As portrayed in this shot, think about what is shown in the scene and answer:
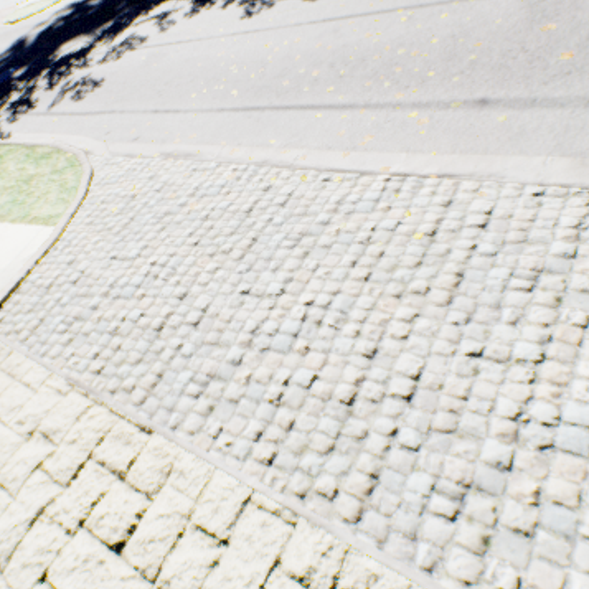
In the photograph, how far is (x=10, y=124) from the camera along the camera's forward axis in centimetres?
1169

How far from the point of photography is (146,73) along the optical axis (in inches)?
414

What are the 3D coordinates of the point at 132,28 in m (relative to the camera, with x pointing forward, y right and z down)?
(13.42, -4.48, -7.36)

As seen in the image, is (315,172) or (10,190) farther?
(10,190)

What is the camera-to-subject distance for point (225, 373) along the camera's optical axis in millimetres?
4554

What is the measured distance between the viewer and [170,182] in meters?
6.97

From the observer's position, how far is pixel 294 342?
14.7 feet

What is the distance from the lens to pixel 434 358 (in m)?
3.96

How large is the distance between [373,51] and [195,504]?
6.37 m

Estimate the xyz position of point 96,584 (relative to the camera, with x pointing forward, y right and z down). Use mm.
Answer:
(3807, -1372, 1954)

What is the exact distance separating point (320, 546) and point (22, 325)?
4383 mm

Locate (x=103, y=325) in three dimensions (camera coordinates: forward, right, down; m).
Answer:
(5.52, -2.04, 0.32)

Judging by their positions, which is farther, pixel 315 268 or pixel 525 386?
pixel 315 268

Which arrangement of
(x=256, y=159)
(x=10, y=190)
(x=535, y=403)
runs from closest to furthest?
(x=535, y=403) < (x=256, y=159) < (x=10, y=190)

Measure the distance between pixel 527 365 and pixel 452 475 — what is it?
34.6 inches

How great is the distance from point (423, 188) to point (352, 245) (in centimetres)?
93

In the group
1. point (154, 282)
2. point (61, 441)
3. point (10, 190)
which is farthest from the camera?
point (10, 190)

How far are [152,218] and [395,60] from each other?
3943 millimetres

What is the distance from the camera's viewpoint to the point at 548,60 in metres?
5.83

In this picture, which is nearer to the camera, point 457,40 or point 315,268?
point 315,268

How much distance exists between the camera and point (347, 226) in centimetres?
514

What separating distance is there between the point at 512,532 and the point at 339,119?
486 cm

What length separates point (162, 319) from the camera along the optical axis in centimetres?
524
